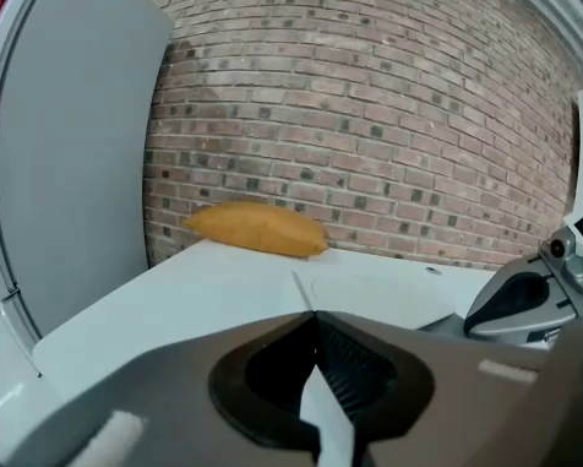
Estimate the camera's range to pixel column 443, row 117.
Around 17 in.
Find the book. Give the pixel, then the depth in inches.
Can't see any book.
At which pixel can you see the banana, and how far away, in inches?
Not in frame.
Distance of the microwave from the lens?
Not visible.
